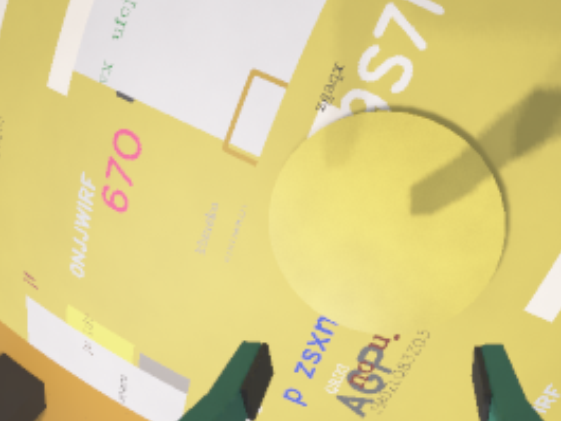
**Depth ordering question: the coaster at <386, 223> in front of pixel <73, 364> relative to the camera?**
Yes.

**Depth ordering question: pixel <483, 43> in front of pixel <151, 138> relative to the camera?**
Yes.

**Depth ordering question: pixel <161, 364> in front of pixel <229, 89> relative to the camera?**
No.

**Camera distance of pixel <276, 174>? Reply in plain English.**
The scene depth at pixel <276, 174> is 7.8 inches.

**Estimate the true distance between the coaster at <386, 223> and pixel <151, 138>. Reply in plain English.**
The distance from the coaster at <386, 223> to pixel <151, 138> is 4.7 inches.

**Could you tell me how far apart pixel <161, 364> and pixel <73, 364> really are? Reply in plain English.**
The distance separating pixel <161, 364> and pixel <73, 364> is roughly 3.3 inches.

